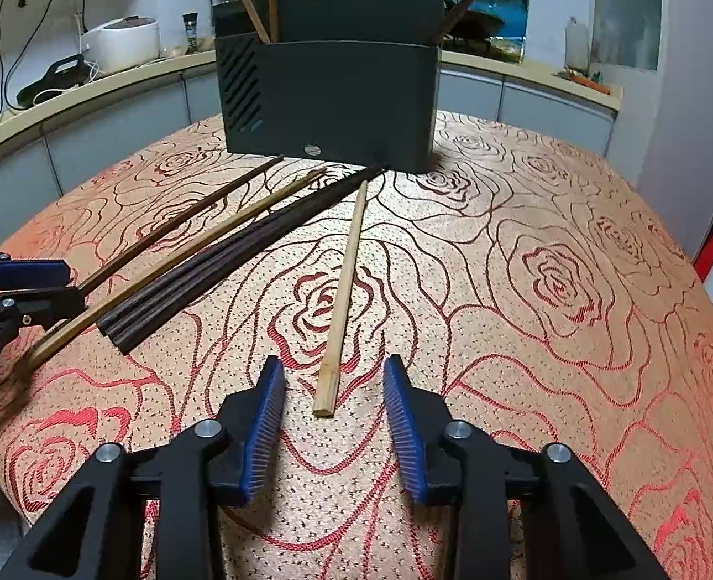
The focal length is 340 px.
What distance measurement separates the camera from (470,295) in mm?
170

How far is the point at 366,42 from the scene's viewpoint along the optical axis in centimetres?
21.6

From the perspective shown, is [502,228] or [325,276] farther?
[502,228]

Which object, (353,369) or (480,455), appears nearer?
(480,455)

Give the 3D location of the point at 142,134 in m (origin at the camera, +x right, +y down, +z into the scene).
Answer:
(-0.527, -0.387, 0.661)

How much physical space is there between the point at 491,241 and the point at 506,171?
0.488 feet

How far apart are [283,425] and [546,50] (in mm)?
1684

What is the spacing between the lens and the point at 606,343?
0.145 meters

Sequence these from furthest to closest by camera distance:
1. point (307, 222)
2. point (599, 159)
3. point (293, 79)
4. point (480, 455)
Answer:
point (599, 159) → point (293, 79) → point (307, 222) → point (480, 455)

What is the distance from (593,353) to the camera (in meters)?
0.141

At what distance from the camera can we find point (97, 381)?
4.54 inches

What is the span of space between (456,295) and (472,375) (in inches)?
1.93

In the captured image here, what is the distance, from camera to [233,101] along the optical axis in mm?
282

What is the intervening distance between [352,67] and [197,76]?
2.602 feet

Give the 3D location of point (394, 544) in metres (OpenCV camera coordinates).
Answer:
(0.013, 0.078, 0.083)

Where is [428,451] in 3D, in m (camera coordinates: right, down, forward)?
(0.018, 0.039, 0.076)

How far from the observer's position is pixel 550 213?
0.250 metres

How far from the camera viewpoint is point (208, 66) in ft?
2.498

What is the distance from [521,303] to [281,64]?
0.869 feet

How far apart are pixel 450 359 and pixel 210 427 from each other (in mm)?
100

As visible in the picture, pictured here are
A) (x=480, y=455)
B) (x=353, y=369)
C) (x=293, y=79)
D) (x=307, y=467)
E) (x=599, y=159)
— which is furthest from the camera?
(x=599, y=159)

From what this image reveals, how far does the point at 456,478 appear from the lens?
2.64 inches

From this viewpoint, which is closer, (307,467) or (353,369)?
(307,467)
